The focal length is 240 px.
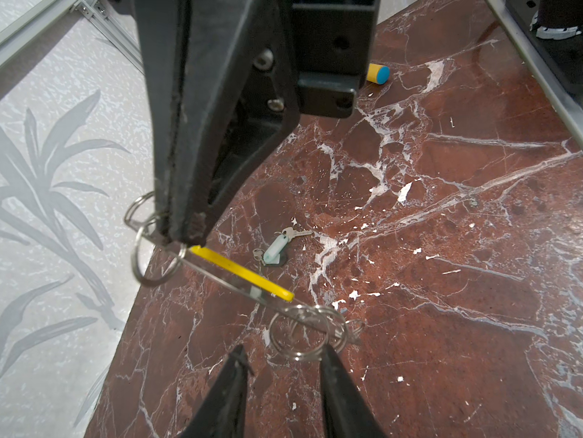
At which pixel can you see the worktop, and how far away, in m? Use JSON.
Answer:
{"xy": [465, 265], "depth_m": 0.241}

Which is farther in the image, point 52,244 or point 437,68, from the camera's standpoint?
point 52,244

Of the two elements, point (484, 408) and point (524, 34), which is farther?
point (524, 34)

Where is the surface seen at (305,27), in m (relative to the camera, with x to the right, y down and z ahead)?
(0.005, -0.066, 0.090)

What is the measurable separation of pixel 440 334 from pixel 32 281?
0.64 meters

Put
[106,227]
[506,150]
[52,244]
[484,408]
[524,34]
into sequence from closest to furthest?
[484,408] → [506,150] → [524,34] → [52,244] → [106,227]

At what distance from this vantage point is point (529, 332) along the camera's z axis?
198mm

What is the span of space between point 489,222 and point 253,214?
32.8cm

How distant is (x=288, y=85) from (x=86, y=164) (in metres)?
0.63

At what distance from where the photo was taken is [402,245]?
280mm

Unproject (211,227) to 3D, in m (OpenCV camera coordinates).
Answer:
(-0.031, 0.003, 0.092)

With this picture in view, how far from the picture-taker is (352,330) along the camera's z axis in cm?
26.7

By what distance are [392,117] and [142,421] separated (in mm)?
569

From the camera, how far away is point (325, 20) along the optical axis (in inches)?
3.40

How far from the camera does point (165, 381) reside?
1.220ft

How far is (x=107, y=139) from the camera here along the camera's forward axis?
1.895ft

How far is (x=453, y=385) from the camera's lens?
0.678 ft

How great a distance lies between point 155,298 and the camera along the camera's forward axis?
48.7 centimetres
